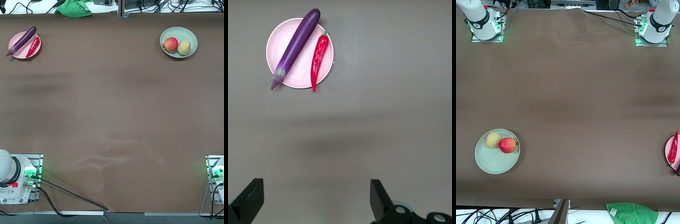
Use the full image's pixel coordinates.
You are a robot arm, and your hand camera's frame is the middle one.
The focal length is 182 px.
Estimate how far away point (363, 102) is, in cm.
56.9
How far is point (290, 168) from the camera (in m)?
0.617
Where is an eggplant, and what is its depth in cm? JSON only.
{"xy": [296, 46], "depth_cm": 50.1}
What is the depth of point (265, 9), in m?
0.529
